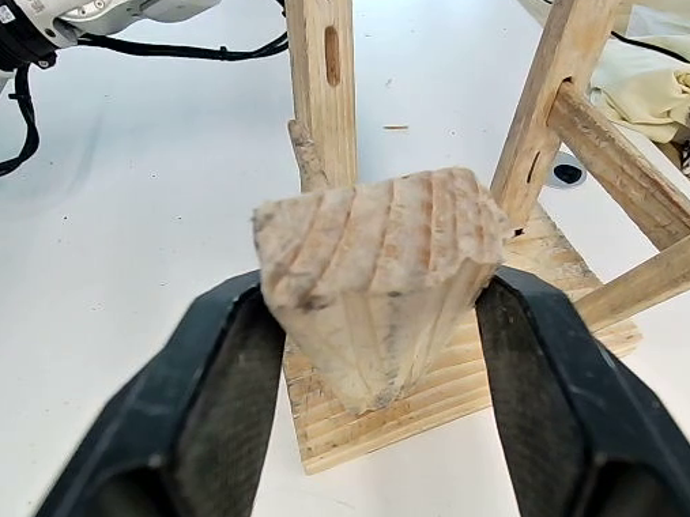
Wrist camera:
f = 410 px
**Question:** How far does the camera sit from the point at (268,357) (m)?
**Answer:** 0.088 m.

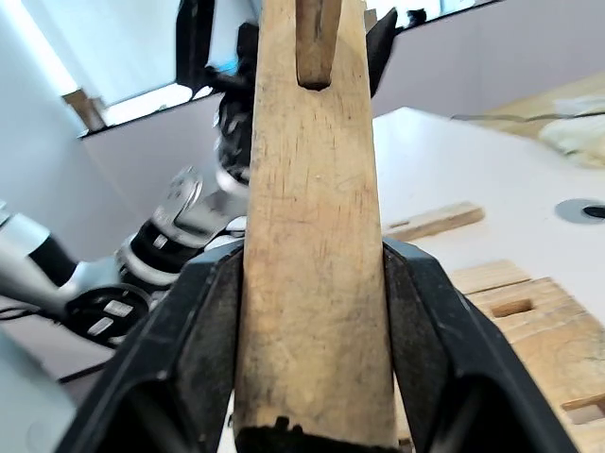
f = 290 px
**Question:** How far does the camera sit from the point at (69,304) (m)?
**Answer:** 0.293 m.

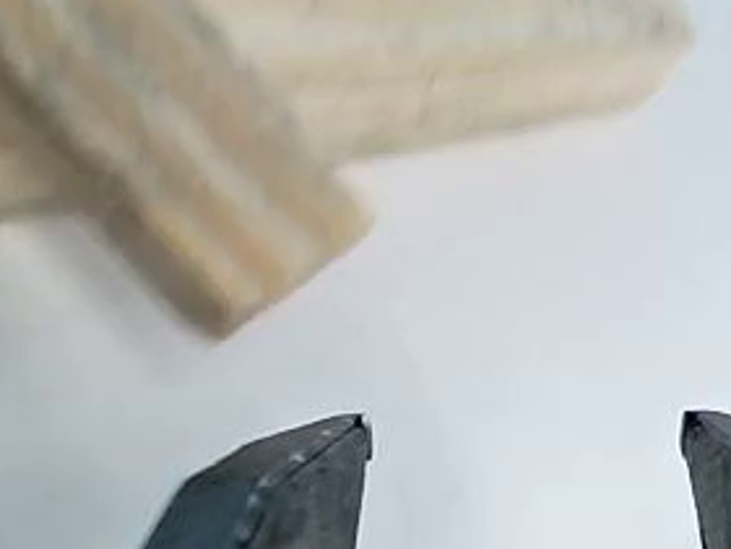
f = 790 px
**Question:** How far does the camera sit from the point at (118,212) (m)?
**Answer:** 0.104 m.

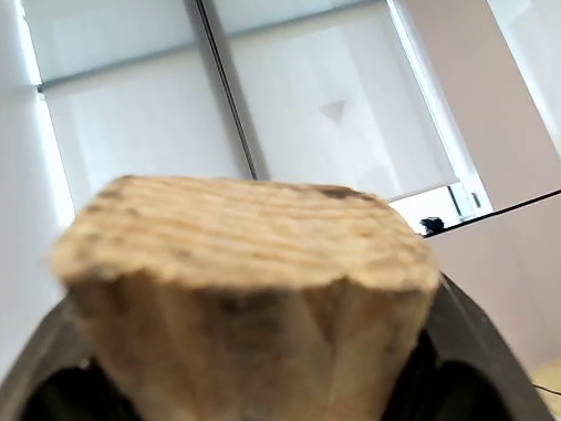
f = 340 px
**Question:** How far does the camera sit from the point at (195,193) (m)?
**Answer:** 0.062 m.

